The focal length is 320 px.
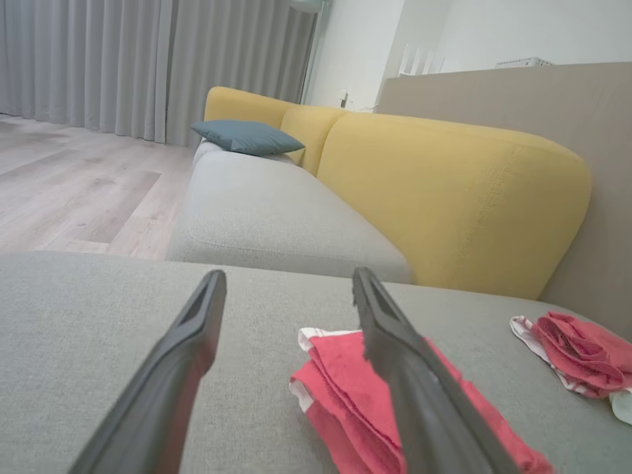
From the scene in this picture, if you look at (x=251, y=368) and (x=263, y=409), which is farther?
(x=251, y=368)

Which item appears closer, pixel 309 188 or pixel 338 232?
pixel 338 232

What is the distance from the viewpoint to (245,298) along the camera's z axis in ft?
1.281

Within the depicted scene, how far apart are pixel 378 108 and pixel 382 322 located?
6.492ft

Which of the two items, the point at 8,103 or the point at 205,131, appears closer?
the point at 205,131

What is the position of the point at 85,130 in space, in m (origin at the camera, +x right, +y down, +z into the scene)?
(-2.291, -1.070, 3.019)

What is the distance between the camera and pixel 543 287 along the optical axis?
2.738 ft

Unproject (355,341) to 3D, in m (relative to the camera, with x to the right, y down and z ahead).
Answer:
(0.032, 0.086, 0.264)

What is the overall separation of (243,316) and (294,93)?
368.2 cm

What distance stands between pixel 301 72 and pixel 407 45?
1.998 m

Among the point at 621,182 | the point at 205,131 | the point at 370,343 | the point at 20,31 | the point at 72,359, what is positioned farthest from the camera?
the point at 20,31

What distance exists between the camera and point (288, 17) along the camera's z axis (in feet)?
10.969

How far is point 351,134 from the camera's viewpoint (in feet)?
4.569

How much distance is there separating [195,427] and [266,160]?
141.5 cm

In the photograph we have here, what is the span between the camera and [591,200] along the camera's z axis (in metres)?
0.781

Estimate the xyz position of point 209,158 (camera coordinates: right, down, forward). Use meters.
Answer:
(-0.447, -0.328, 1.332)

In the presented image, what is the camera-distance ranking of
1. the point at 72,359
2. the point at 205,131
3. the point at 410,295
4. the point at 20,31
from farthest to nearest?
1. the point at 20,31
2. the point at 205,131
3. the point at 410,295
4. the point at 72,359

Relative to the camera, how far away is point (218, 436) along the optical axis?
0.218m

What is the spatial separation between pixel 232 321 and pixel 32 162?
2.233 m

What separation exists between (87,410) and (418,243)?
0.777 metres

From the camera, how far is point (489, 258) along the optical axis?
2.435 feet

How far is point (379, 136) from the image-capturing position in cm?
117.5

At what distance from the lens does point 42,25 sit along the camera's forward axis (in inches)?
108.02
